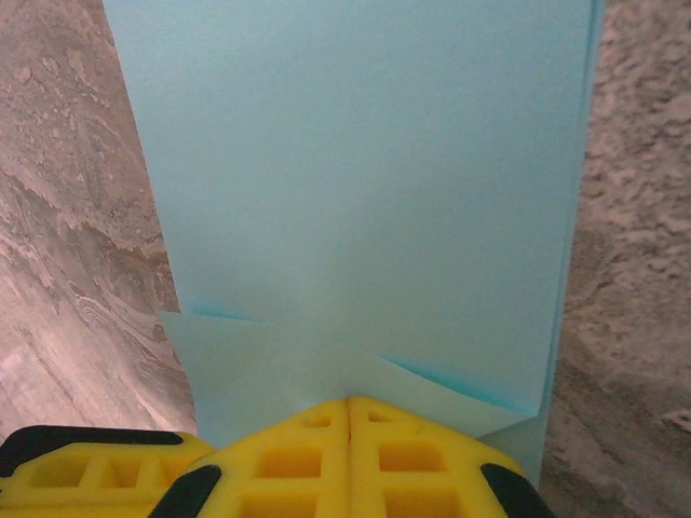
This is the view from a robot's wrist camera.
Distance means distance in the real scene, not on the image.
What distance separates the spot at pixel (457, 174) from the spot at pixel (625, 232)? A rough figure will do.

2 centimetres.

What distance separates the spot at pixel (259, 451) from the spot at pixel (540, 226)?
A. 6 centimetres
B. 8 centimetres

A.

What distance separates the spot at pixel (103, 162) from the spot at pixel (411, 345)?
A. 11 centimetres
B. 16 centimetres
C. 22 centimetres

A.

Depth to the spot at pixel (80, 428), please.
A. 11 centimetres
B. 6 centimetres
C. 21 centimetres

A.

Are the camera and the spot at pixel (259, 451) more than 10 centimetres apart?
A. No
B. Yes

A.

